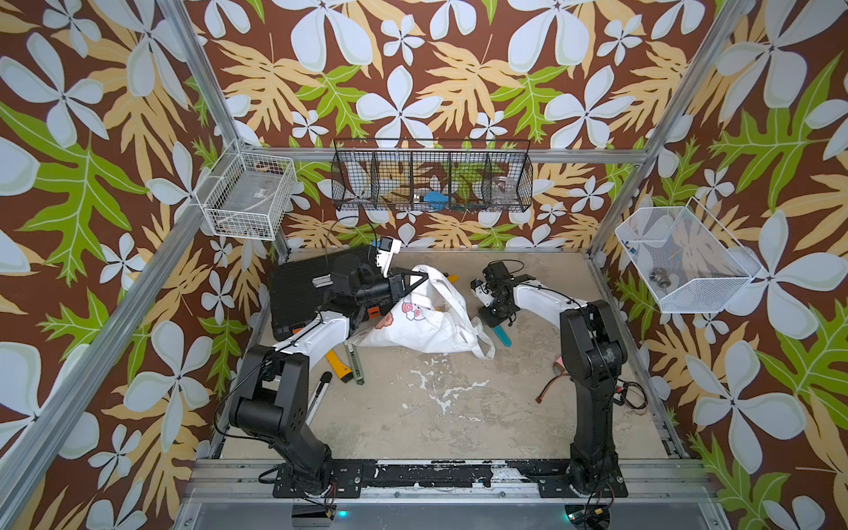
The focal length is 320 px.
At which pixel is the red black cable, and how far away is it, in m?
(550, 382), 0.910 m
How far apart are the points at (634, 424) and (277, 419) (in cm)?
86.4
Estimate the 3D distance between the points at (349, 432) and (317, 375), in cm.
18.8
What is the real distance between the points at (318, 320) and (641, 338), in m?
0.97
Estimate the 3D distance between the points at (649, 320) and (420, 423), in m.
0.74
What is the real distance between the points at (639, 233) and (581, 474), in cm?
74.6
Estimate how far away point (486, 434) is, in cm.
83.0
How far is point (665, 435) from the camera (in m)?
0.85
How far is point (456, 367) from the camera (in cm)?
94.0
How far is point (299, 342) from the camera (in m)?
0.53
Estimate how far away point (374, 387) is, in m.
0.92
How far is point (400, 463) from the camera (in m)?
0.79
